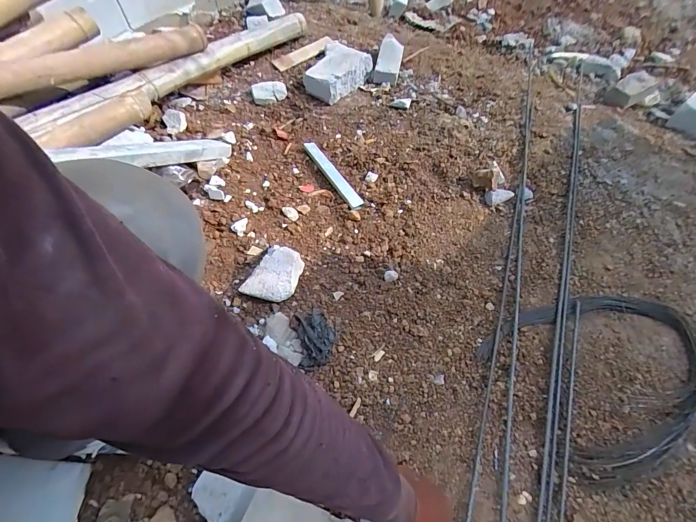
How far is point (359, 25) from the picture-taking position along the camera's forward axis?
1.226 meters

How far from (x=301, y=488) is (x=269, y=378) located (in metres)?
0.105

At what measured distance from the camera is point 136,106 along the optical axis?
805mm

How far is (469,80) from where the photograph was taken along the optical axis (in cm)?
105.7

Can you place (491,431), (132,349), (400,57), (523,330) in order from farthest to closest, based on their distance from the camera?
1. (400,57)
2. (523,330)
3. (491,431)
4. (132,349)

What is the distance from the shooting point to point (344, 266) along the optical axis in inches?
28.25

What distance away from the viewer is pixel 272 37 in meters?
1.127

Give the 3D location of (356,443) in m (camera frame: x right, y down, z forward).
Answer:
(0.007, 0.157, 0.285)

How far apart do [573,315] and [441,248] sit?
286mm

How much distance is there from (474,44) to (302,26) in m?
0.635

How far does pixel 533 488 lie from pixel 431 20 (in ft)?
4.748

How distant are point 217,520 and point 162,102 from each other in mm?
1101

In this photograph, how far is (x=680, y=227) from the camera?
780 millimetres

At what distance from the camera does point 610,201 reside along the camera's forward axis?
822 millimetres

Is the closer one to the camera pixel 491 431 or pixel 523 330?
pixel 491 431

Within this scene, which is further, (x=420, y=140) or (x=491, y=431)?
(x=420, y=140)

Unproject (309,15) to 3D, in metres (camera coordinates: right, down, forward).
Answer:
(-0.146, -0.941, 1.270)

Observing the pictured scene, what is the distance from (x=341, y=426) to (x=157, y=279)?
183mm

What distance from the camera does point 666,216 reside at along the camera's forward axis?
797 mm

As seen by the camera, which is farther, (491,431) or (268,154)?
(268,154)

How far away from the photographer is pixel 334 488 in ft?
0.892

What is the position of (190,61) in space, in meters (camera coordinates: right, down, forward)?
(-0.456, -0.578, 0.964)

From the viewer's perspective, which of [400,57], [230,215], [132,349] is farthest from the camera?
[400,57]
